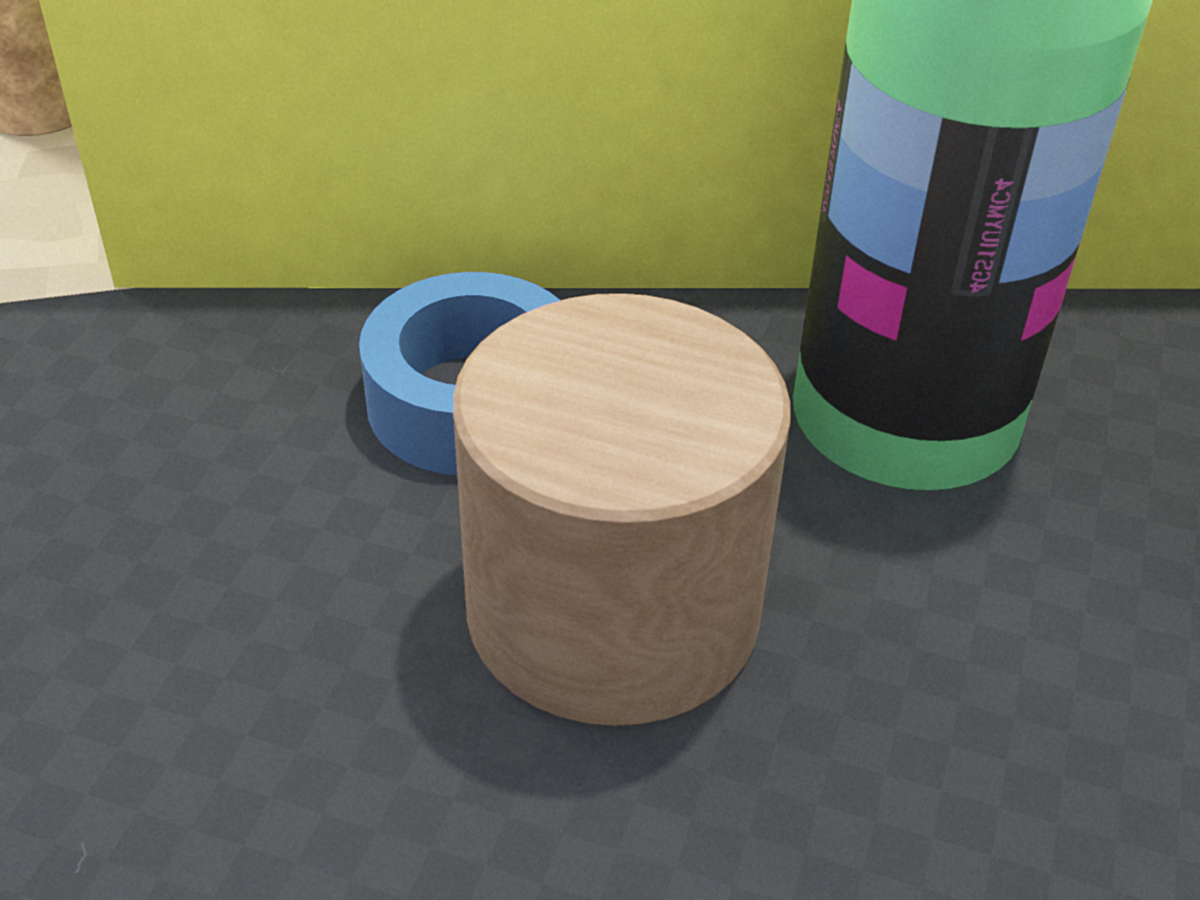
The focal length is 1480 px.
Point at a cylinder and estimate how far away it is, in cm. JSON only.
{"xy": [617, 503], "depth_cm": 24.2}
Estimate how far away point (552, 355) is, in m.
0.269
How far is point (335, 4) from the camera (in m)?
0.323
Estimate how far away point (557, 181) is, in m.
0.356
